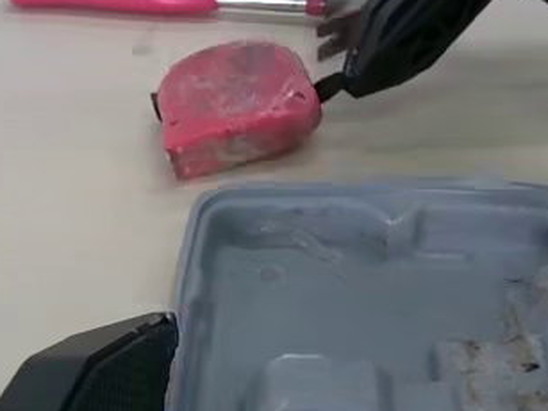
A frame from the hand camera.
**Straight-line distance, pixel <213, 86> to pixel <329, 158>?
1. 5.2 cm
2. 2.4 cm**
1.

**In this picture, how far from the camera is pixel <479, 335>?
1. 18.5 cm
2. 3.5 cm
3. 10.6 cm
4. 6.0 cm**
1.

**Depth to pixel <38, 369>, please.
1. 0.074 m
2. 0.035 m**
1.

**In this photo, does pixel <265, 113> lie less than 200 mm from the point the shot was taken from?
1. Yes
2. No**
2.

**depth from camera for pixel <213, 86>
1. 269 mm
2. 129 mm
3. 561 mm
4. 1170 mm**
1.

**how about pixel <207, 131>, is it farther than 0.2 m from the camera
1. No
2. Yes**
2.

